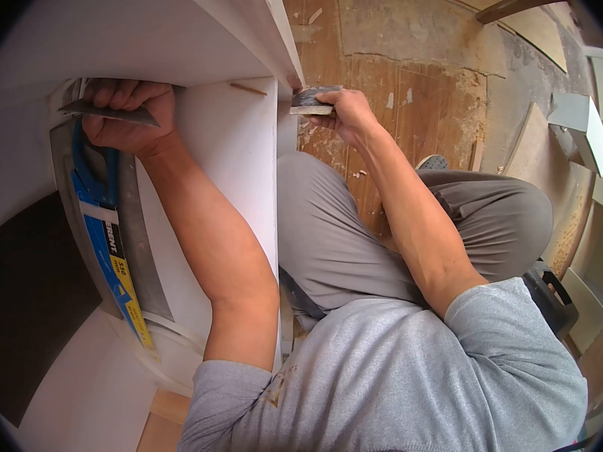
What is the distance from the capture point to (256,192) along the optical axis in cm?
30.2

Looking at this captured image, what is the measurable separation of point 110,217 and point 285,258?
353 millimetres

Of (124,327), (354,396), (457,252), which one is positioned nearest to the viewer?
(354,396)

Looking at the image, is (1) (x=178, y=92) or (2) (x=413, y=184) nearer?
(1) (x=178, y=92)

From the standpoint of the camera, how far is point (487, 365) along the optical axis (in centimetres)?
13.3

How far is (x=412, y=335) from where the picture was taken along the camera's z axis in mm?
237

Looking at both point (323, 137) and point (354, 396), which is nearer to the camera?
point (354, 396)

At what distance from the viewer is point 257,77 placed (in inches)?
9.40

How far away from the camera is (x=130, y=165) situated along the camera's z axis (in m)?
0.290

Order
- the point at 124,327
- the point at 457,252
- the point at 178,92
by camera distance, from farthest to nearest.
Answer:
the point at 124,327 → the point at 457,252 → the point at 178,92

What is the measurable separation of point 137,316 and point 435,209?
2.127ft

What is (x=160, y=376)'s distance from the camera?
61.3 cm

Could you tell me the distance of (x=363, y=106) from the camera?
1.130 feet

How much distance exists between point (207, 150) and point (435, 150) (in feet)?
2.307

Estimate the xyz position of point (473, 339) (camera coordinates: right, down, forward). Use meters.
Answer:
(0.185, 0.120, 0.175)

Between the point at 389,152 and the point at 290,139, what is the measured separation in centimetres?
32.3

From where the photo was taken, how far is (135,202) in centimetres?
32.0

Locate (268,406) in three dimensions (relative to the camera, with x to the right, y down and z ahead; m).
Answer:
(-0.034, 0.184, 0.184)

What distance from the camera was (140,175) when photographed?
30.4 cm

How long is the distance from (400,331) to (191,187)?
0.310 m

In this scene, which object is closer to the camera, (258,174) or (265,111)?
(265,111)

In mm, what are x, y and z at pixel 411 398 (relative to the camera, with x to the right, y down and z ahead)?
(103, 159, 152)

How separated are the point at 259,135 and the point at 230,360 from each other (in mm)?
272
